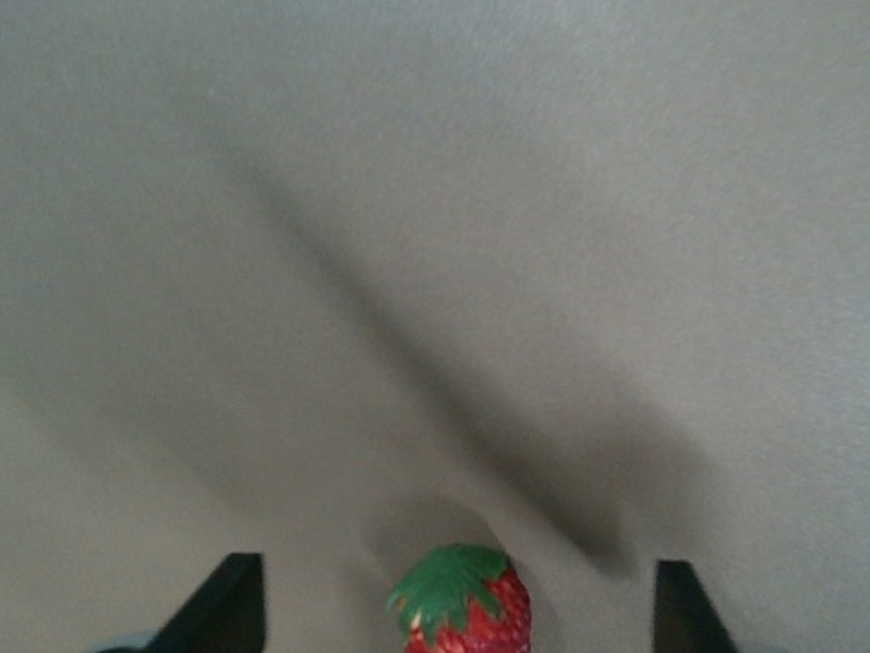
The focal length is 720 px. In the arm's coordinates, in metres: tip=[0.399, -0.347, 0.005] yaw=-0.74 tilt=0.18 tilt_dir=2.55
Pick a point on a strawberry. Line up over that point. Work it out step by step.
Strawberry: pixel (459, 604)
Spot straight below the gripper: (460, 604)
Error right in the image: about 0.000 m
Error up in the image: about 0.003 m
Image right, in the arm's axes = (cos(yaw), sin(yaw)) = (cos(-0.74), sin(-0.74)) = (0.738, -0.674)
Image up, in the arm's axes = (-sin(yaw), cos(yaw)) = (0.674, 0.738)
Move = error right * image right + error up * image up = 0.000 * (0.738, -0.674) + 0.003 * (0.674, 0.738) = (0.002, 0.002) m
Target = tip + move = (0.399, -0.347) + (0.002, 0.002) = (0.401, -0.345) m
Length of the move = sqrt(0.002^2 + 0.002^2) = 0.003 m
Lined up already (within 0.02 m)? 0.003 < 0.02, so yes
